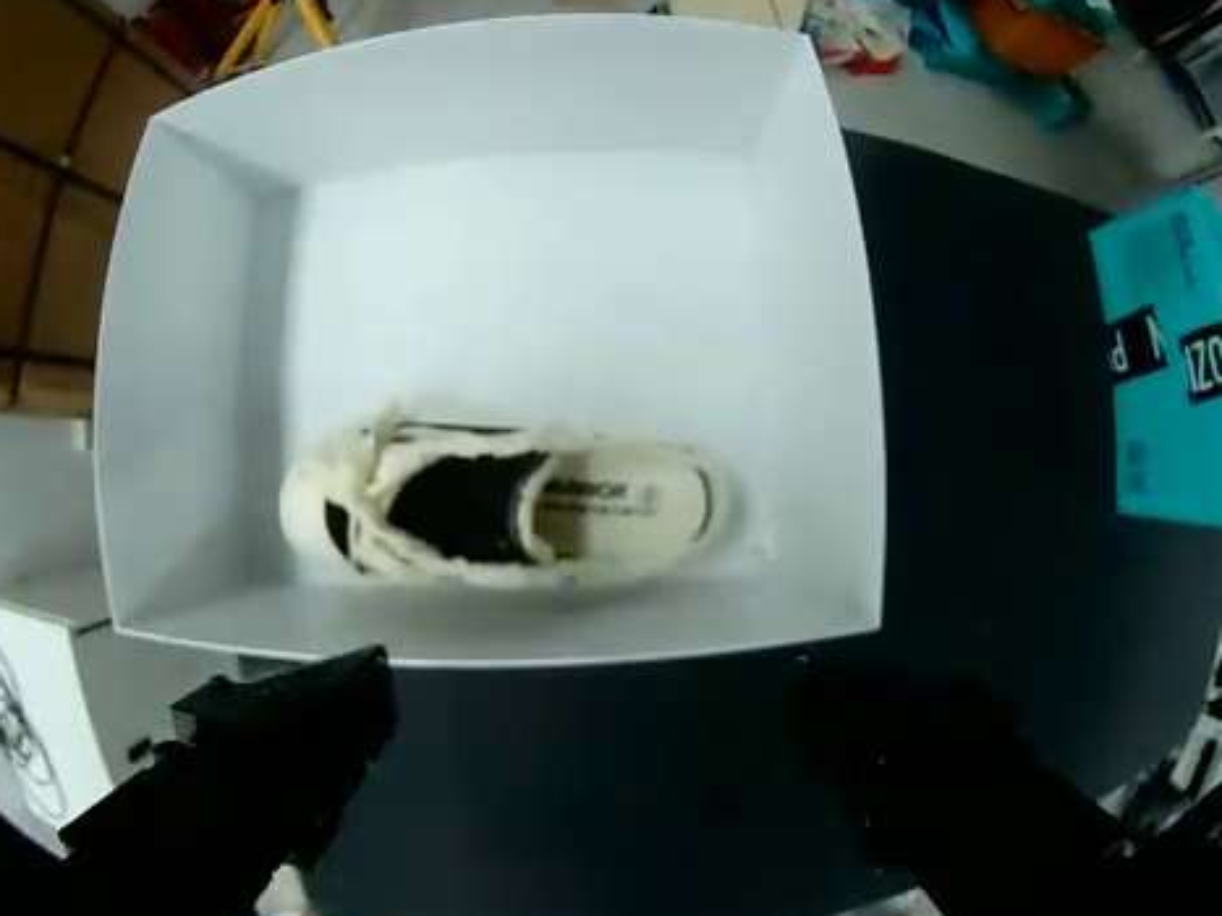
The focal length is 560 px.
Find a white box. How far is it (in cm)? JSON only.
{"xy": [582, 221], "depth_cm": 33.9}
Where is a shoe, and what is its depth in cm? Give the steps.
Pixel: (501, 509)
Opposite edges: (495, 588), (510, 429)
Size in the image = sqrt((510 - 495)^2 + (588 - 429)^2) = 160 px
True size ≈ 7.3 cm
Distance from the camera = focal length * true size / size in the image = 560 * 7.3 / 160 = 25.6 cm
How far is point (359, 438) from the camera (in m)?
0.27
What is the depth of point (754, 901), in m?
0.35
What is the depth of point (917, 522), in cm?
34.7
